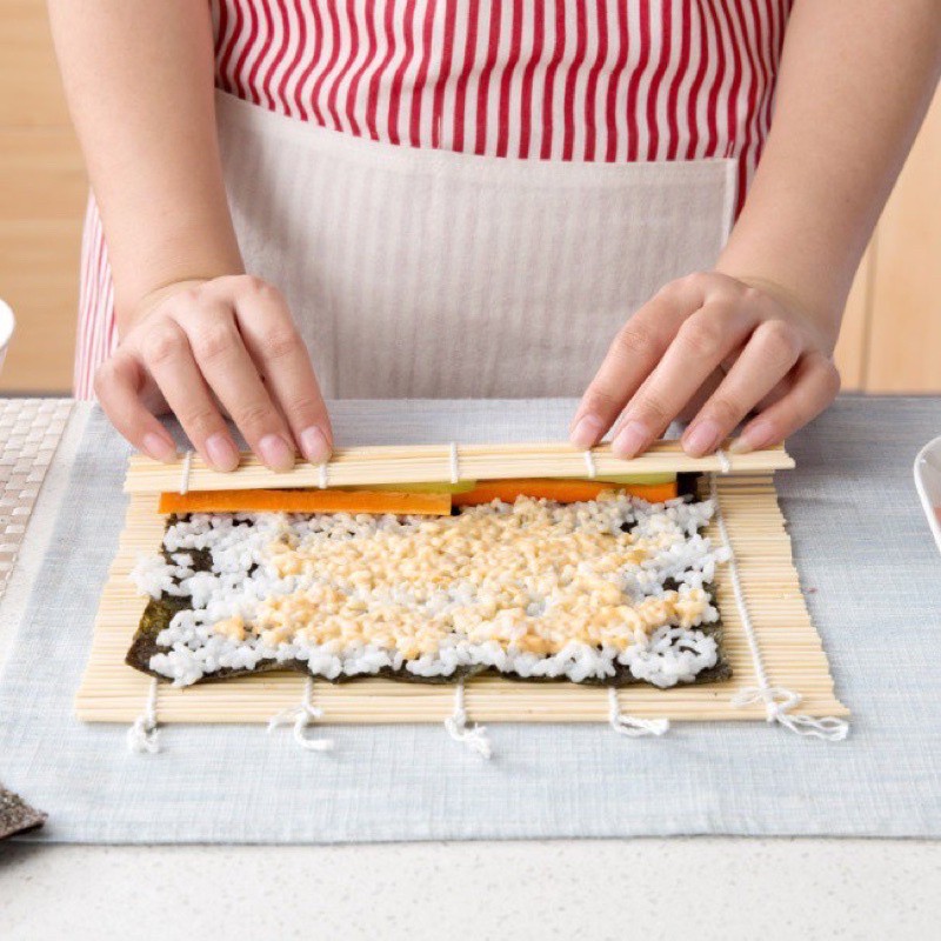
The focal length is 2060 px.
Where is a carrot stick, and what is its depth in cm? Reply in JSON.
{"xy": [307, 501], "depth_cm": 78.4}
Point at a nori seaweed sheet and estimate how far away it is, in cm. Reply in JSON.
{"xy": [200, 559], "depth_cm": 75.6}
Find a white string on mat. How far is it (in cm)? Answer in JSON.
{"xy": [763, 686], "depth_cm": 68.7}
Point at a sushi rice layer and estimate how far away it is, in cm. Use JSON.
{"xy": [444, 592], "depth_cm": 72.3}
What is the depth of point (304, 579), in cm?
73.0
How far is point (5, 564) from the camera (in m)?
0.765
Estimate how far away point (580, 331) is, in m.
0.998
